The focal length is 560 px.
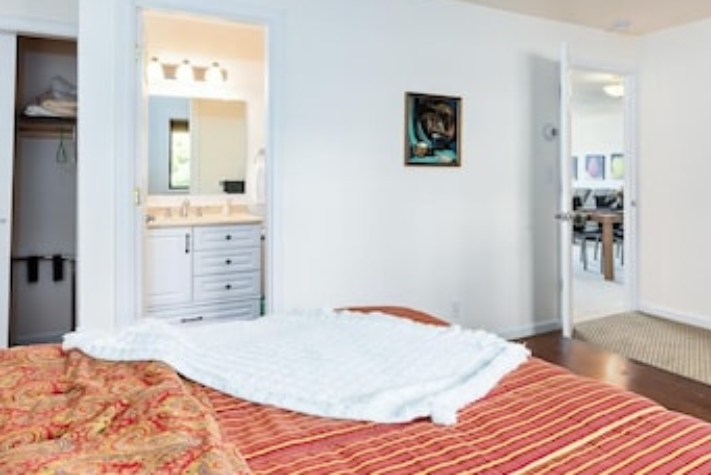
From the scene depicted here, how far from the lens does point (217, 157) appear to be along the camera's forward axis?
5.16 metres

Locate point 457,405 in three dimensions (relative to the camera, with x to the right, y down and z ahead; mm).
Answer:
(262, 409, 1400)

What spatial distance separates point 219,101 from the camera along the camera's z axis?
5.13 m

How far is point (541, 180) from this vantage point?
422 cm

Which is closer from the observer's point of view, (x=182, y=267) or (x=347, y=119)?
(x=347, y=119)

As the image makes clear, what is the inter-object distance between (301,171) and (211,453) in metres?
2.49

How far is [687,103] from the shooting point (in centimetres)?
418

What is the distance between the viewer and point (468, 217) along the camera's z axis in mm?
3955

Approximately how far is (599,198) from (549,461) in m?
8.39

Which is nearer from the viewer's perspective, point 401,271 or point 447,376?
point 447,376

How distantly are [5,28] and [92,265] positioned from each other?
1664 mm

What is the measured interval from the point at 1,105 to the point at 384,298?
8.74 ft

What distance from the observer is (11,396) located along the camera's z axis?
1440 millimetres

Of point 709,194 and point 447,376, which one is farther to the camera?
point 709,194

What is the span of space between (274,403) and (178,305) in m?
3.13

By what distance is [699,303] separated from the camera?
4244mm

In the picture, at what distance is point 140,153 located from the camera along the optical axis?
3.06m

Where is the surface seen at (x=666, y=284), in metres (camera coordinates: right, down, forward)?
(2.66, 0.39, 4.51)

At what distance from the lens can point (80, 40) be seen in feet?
9.46

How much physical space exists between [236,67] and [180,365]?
4028 mm

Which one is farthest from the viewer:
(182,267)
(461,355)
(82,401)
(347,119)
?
(182,267)

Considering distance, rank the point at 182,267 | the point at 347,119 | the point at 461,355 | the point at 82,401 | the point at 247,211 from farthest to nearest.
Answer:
the point at 247,211, the point at 182,267, the point at 347,119, the point at 461,355, the point at 82,401

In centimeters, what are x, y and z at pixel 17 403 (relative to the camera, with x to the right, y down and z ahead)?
(-75, 36, 140)
